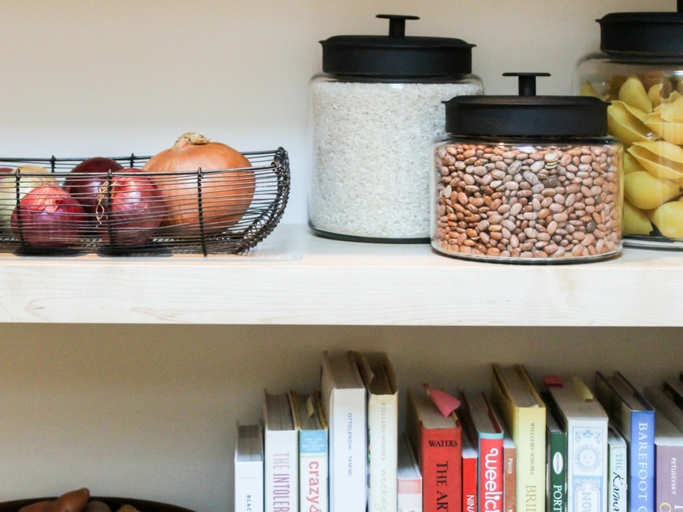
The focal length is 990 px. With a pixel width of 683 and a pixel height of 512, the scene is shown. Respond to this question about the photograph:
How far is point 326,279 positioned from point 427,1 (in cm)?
42

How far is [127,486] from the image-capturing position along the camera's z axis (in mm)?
1173

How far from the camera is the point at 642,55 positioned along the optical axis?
971 mm

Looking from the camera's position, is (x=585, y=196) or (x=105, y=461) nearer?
(x=585, y=196)

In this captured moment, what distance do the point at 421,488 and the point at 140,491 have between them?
38cm

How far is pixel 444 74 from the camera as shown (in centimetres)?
95

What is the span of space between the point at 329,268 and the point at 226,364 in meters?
0.37

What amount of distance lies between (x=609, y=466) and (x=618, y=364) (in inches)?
8.8

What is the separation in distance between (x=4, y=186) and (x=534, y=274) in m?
0.47

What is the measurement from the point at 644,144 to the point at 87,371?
0.66 meters

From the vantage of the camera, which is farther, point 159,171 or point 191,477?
point 191,477

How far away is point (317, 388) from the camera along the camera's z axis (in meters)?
1.15

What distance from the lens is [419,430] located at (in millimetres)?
1009

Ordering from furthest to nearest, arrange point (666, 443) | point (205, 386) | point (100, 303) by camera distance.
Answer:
point (205, 386) → point (666, 443) → point (100, 303)

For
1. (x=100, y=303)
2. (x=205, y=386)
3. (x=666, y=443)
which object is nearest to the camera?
(x=100, y=303)

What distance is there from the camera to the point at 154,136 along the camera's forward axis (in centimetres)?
110

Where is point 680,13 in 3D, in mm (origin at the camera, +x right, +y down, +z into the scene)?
(315, -226, 943)

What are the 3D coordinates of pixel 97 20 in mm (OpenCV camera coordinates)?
(-272, -264, 1085)

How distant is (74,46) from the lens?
109 cm

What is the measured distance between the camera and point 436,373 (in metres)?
1.16

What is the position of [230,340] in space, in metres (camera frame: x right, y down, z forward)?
(-0.13, 0.10, 1.15)

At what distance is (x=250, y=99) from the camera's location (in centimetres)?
111

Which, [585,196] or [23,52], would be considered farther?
[23,52]
